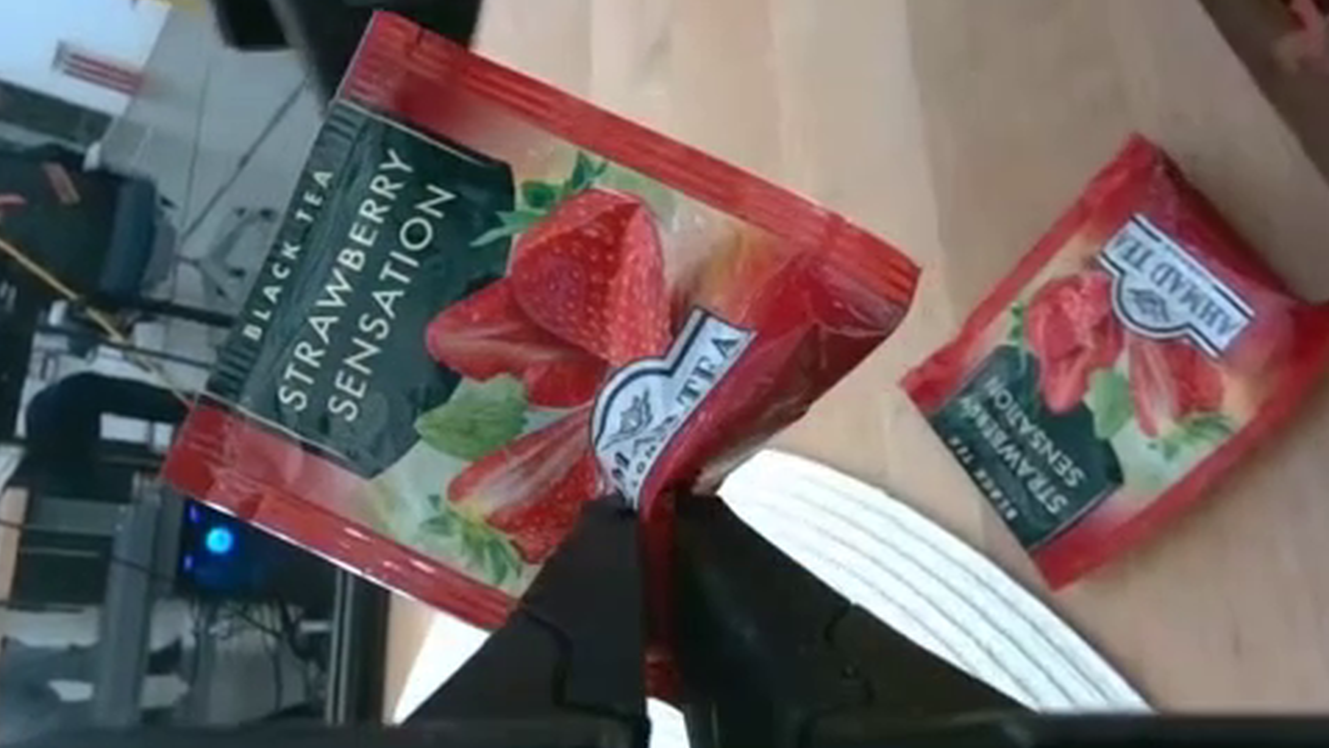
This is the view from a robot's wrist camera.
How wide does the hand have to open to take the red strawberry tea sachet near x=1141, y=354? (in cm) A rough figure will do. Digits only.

7

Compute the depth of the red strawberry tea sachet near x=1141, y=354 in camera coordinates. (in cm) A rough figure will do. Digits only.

18

